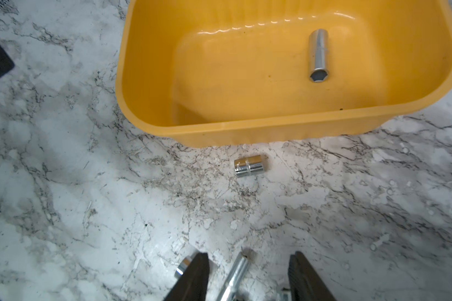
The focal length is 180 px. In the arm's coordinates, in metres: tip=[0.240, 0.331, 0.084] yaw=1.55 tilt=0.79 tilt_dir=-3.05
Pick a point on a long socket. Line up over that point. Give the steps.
Long socket: pixel (230, 287)
Where the gripper would land: (258, 248)
Offset right in the picture ~ -0.023 m
Offset up in the picture ~ -0.027 m
Picture right, in the arm's axes = (cos(yaw), sin(yaw)) = (cos(1.55), sin(1.55)) = (0.021, 1.000)
Picture up, in the arm's axes = (-sin(yaw), cos(yaw)) = (-1.000, 0.021)
Move = offset right * picture right + offset up * picture up = -0.023 * (0.021, 1.000) + (-0.027) * (-1.000, 0.021) = (0.027, -0.024) m
Goal = tip + move = (0.240, 0.331) + (0.027, -0.024) = (0.267, 0.307) m
Distance to move = sqrt(0.027**2 + (-0.024)**2) = 0.036 m
Lined up to begin with (within 0.02 m)? 0.036 >= 0.02, so no
